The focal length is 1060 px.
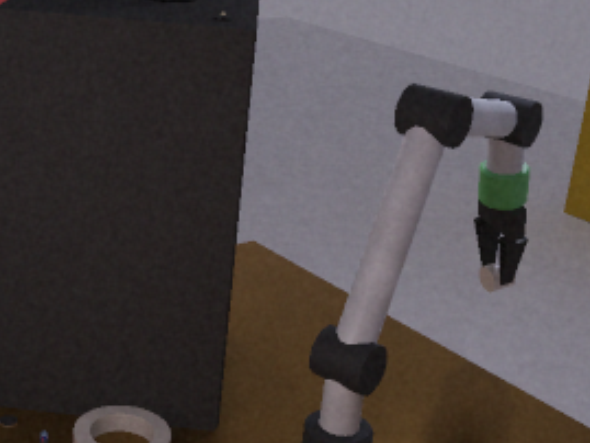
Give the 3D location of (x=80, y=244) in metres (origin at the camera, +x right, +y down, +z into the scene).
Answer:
(-0.247, 0.027, 1.203)

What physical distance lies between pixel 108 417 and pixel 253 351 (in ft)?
0.971

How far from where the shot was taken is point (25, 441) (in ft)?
3.987

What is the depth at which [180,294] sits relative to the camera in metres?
1.227

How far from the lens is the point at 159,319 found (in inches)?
48.73

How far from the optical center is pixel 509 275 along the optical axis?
1.524 metres

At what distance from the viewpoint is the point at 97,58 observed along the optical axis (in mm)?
1125

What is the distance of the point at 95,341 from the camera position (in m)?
1.247

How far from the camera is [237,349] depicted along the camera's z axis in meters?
1.493

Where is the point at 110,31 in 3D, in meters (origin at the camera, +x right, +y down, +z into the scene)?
(-0.197, -0.204, 1.116)

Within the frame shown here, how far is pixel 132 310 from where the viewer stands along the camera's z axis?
1233 millimetres

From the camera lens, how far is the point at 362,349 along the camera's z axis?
1.216m

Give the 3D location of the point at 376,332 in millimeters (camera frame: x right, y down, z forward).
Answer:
(91, 125, 1232)
